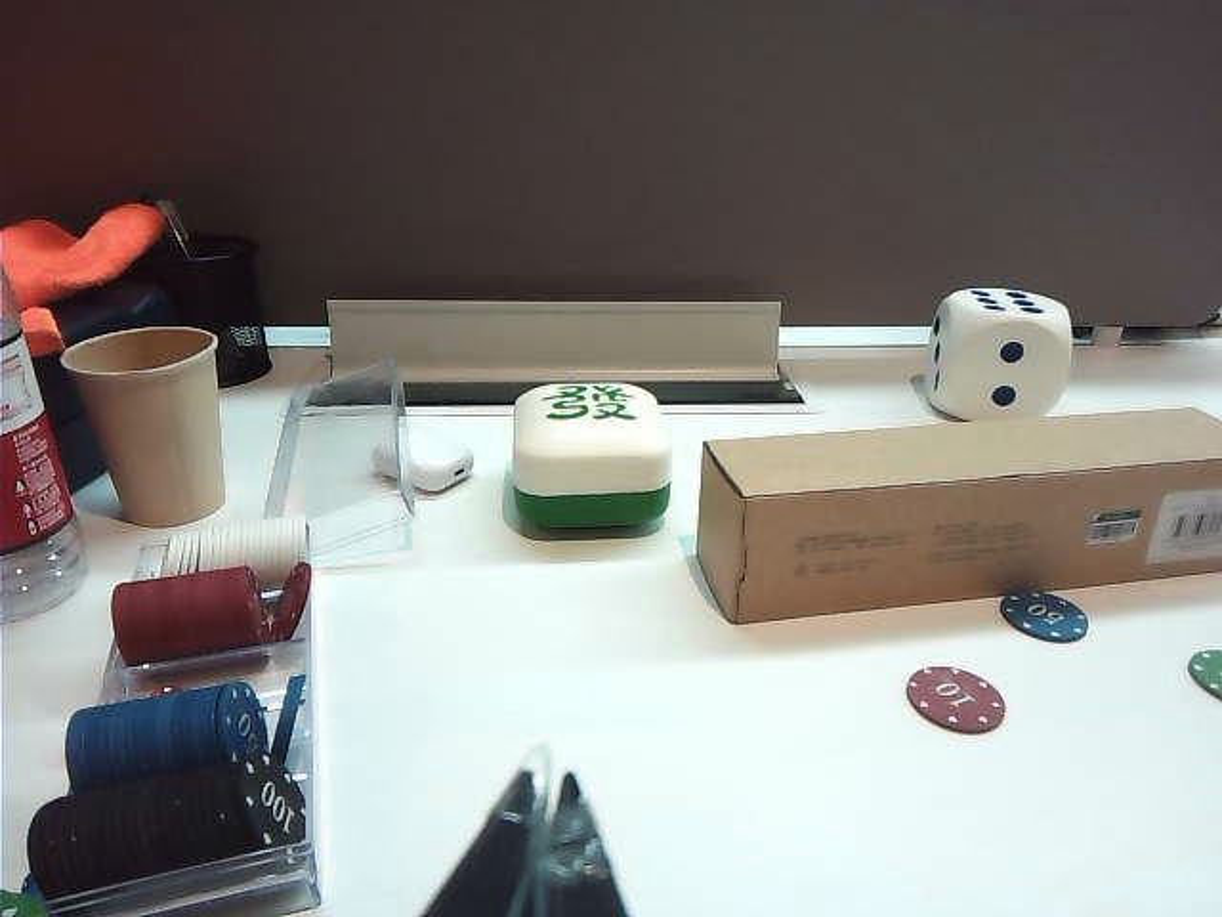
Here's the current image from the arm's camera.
- I need to know which of the dark red chip seen at [955, 698] and the white-and-green case is farther from the camera.
= white-and-green case
- Compute the depth of the bottle in camera coordinates. Measure in mm. Digits only.
= 388
- what is distance of the long brown rectangular box to the camera
Measure in mm. Digits only.
= 406
